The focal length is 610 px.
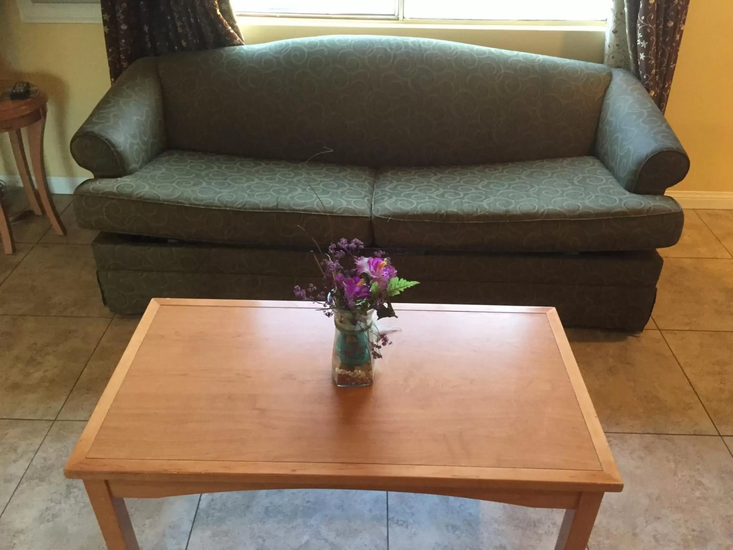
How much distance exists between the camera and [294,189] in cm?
212

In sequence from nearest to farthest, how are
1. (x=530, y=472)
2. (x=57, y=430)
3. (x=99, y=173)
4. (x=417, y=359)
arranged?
(x=530, y=472) < (x=417, y=359) < (x=57, y=430) < (x=99, y=173)

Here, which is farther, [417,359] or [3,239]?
[3,239]

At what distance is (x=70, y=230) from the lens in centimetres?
273

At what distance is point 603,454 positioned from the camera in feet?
3.85

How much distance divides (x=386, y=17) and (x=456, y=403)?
2005 mm

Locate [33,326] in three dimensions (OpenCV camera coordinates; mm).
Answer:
(-1186, 183, 2160)

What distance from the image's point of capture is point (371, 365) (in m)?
1.32

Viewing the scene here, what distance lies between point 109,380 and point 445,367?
2.73 feet

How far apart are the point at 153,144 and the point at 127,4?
60 centimetres

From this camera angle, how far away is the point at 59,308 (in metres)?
2.25

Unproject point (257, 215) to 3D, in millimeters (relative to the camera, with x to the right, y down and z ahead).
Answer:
(-358, -195, 1990)

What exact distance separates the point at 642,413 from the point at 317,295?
1.07 metres

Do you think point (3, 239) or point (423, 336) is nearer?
point (423, 336)

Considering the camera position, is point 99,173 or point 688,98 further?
point 688,98

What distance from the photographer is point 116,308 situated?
2.19 m

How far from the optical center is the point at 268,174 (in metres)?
2.24

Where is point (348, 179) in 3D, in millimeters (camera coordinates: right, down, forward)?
(-66, -351, 2234)

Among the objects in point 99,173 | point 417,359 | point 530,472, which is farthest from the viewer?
point 99,173

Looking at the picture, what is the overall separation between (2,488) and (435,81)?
6.46 ft

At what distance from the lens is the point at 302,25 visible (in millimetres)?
2635

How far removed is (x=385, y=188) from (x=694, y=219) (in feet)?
5.60

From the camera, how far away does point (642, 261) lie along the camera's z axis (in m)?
2.02
